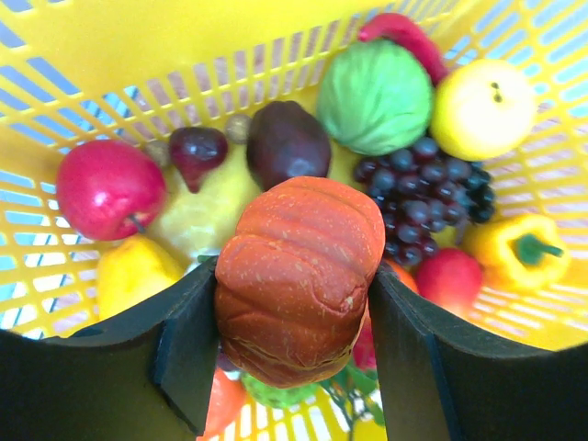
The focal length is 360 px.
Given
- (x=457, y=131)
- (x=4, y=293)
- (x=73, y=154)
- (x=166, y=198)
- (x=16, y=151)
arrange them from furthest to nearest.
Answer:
1. (x=166, y=198)
2. (x=457, y=131)
3. (x=73, y=154)
4. (x=16, y=151)
5. (x=4, y=293)

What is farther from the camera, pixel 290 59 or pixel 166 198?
pixel 166 198

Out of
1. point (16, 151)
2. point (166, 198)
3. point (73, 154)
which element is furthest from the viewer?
point (166, 198)

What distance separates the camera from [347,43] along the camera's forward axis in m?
0.295

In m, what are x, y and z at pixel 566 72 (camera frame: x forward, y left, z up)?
(0.263, -0.198, 0.112)

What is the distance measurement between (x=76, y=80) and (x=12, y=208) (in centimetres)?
9.4

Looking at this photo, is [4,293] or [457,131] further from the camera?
[457,131]

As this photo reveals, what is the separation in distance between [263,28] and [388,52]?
0.101 metres

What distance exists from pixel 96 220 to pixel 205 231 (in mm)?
96

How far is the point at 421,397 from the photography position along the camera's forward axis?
0.248 ft

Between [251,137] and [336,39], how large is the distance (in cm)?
10.3

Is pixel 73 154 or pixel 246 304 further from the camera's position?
pixel 73 154

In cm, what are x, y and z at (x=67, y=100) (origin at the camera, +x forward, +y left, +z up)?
(21.9, 14.3, 7.6)

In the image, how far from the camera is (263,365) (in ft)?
0.409

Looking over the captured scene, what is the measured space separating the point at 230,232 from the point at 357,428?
7.55 inches

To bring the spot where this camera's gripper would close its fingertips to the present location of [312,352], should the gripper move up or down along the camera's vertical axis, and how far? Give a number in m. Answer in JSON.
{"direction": "down", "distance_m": 0.023}

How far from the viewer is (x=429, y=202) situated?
30.4 cm

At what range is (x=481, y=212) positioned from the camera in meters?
0.350

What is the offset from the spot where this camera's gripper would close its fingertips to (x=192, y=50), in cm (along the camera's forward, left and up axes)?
(7.6, 6.7, 12.8)

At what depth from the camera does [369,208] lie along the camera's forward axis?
0.145 meters

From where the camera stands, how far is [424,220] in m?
0.295

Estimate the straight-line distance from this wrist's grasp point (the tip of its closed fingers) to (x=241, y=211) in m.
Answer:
0.198

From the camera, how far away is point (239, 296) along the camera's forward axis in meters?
0.120

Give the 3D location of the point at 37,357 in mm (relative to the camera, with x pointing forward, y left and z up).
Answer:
(43, 32, -16)

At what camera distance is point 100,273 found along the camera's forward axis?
0.278m

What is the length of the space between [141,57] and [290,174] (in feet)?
0.417

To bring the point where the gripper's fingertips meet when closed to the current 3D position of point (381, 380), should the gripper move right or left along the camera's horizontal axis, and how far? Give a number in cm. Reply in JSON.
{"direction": "right", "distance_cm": 2.6}
